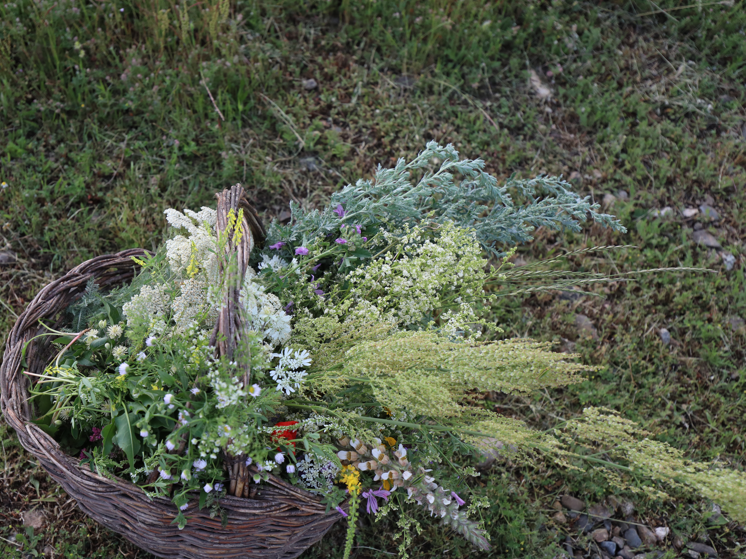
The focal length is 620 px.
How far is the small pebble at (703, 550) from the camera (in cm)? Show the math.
Edges: (686, 544), (716, 552)
Actual size: about 14.0 cm
Apparent size = sqrt((716 - 686)^2 + (552 - 544)^2) = 31 px
Distance = focal length * actual size / apparent size = 620 * 14.0 / 31 = 280.0 cm
